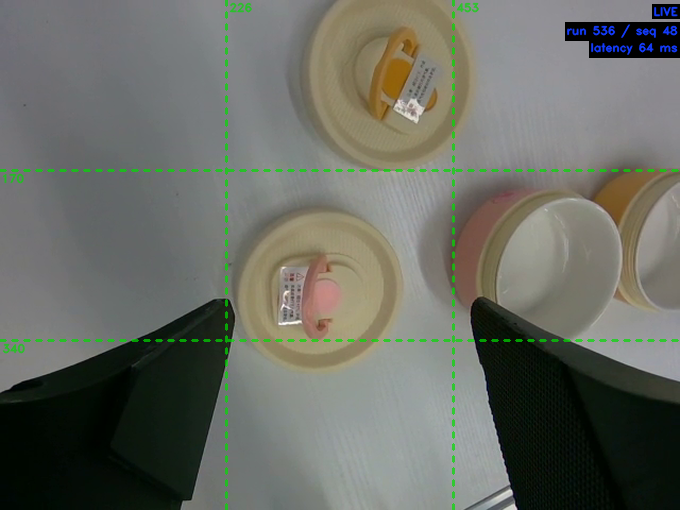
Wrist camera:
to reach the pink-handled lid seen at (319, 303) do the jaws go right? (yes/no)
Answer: No
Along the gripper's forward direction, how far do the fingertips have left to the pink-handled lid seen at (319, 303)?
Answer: About 3in
